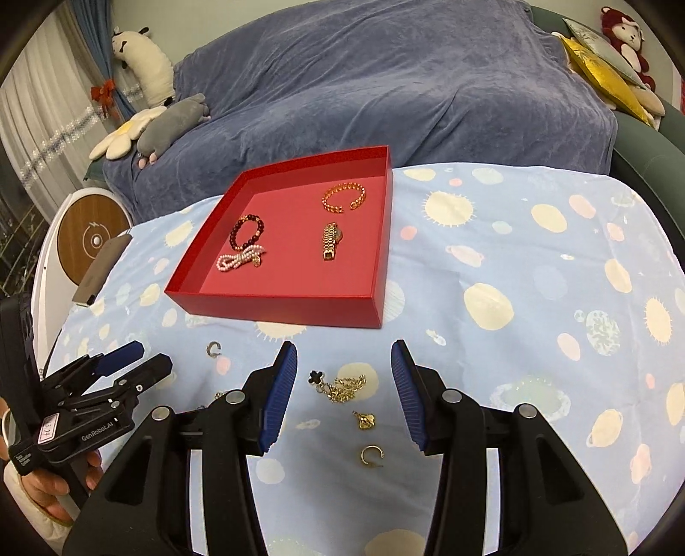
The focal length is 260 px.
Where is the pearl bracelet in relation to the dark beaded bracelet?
The pearl bracelet is right next to the dark beaded bracelet.
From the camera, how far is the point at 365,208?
32.1 cm
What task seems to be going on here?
Jewelry seems to be getting sorted into a box with grippers.
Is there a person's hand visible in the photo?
Yes, at the lower left.
